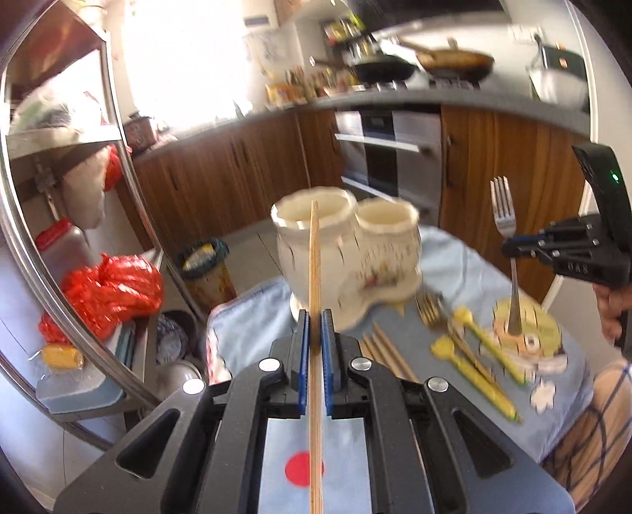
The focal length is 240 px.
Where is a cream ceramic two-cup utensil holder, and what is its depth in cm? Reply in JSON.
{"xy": [348, 253], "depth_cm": 22.3}
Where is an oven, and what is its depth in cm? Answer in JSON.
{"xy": [395, 158], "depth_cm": 77.1}
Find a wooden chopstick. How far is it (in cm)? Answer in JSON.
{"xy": [315, 253], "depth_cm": 14.6}
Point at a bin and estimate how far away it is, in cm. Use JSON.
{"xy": [205, 269], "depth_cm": 92.1}
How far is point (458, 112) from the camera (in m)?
0.454
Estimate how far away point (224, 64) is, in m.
1.354
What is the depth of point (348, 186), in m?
1.052
